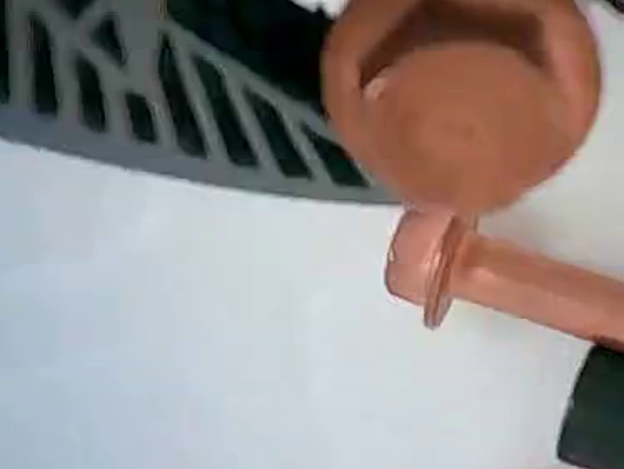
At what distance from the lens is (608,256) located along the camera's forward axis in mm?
240

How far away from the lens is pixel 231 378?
21.9cm

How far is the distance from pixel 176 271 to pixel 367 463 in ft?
0.254

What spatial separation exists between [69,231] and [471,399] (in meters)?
0.126

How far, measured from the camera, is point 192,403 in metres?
0.217

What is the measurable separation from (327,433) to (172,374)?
47 millimetres

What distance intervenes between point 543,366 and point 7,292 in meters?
0.157

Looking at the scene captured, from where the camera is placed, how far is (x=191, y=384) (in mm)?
217

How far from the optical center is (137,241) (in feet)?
0.718

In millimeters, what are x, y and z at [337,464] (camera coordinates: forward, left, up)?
(220, -8, -65)

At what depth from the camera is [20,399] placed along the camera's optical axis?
211 millimetres

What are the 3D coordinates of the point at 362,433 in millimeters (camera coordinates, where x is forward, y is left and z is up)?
(222, -15, -57)

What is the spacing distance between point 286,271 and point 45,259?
0.066 metres

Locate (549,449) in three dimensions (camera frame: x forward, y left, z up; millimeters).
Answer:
(231, -73, -66)

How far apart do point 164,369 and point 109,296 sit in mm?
25

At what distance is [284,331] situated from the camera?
0.727 feet

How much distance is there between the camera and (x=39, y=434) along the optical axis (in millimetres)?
211

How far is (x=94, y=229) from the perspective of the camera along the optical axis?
217 mm
